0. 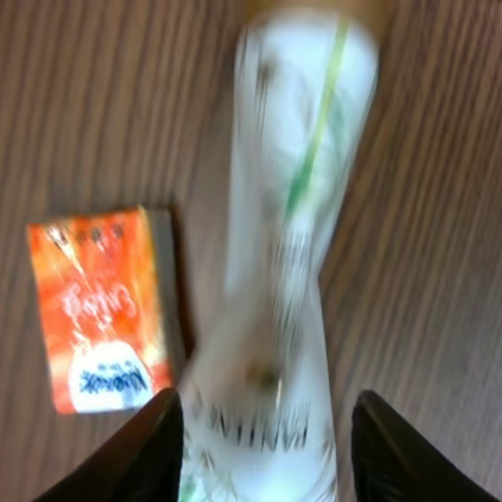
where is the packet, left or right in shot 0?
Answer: left
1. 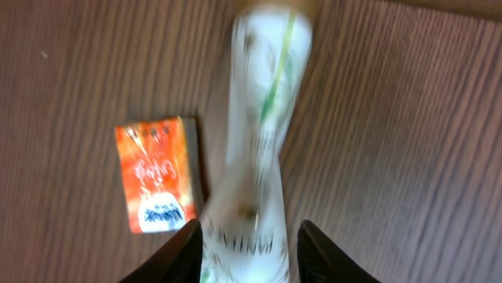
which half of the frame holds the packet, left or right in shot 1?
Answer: left
